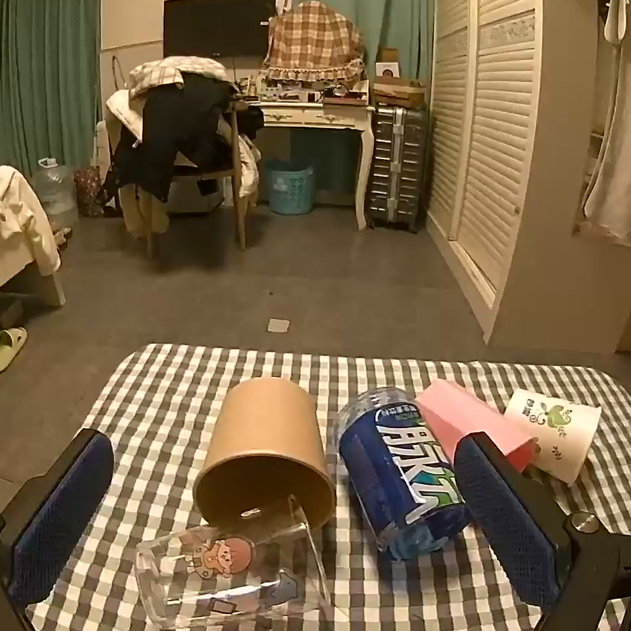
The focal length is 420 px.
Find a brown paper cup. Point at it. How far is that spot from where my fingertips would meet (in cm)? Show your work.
Where the fingertips would meet: pixel (281, 423), depth ≈ 13.1 cm
Brown paper cup: pixel (265, 447), depth ≈ 21.8 cm
Ahead = object depth − fingertip depth = 21.8 − 13.1 = 8.7 cm
Right of the fingertips ≈ -0.9 cm
Down from the fingertips ≈ 3.7 cm
Straight-line distance = √(ahead² + right² + down²) = √(8.7² + (-0.9)² + 3.7²) = 9.5 cm
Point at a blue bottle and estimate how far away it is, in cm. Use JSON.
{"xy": [400, 474], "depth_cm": 22.5}
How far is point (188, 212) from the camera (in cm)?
238.1
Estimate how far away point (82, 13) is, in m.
2.19
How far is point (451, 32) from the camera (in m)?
1.71
